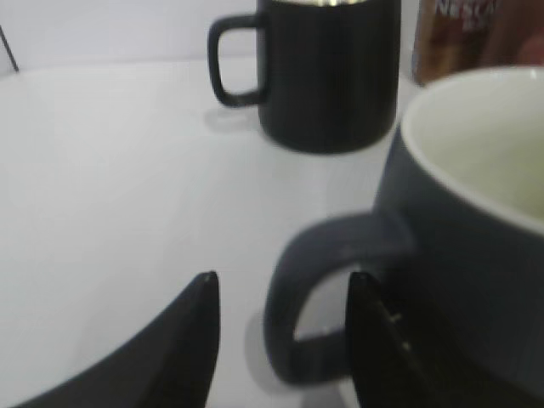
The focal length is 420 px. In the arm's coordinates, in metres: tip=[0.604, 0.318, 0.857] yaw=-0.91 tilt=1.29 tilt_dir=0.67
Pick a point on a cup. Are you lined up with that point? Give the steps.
Cup: at (476, 238)
Where the gripper would land if lowered vertically: (281, 313)
Offset right in the image ≈ 0.039 m
Offset up in the image ≈ -0.013 m, ignoring height (the point only appears above the landing spot because of the viewpoint)
Image right, in the arm's axes = (cos(yaw), sin(yaw)) = (cos(-0.91), sin(-0.91)) = (0.614, -0.790)
Image up, in the arm's axes = (-sin(yaw), cos(yaw)) = (0.790, 0.614)
Move = offset right × image right + offset up × image up = 0.039 × (0.614, -0.790) + (-0.013) × (0.790, 0.614) = (0.014, -0.039) m
Target = tip + move = (0.604, 0.318) + (0.014, -0.039) = (0.618, 0.279) m
Length of the move = √(0.014² + (-0.039)²) = 0.041 m
Lined up (within 0.02 m)? 0.041 ≥ 0.02, so no
